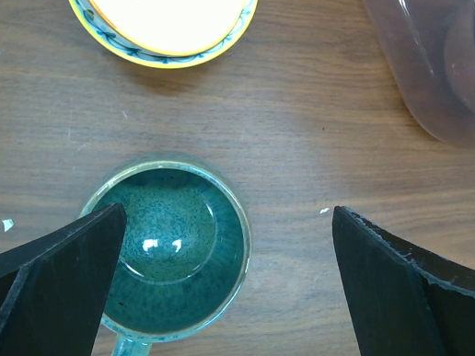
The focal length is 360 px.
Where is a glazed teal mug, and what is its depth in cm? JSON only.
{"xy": [182, 262], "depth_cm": 25.5}
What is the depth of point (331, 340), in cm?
28.6
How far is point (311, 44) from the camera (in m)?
0.30
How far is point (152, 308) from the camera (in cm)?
21.7
